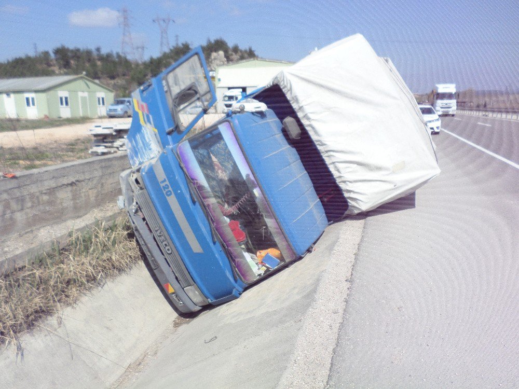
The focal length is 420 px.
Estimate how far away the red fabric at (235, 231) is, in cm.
428.5
